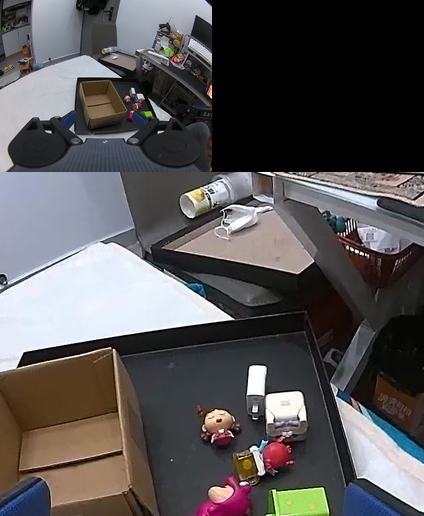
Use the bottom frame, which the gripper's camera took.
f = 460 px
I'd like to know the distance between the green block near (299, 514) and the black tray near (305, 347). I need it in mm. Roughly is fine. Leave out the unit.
265
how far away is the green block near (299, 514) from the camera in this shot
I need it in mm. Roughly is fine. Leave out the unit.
356
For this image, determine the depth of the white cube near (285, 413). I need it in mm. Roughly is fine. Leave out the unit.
450
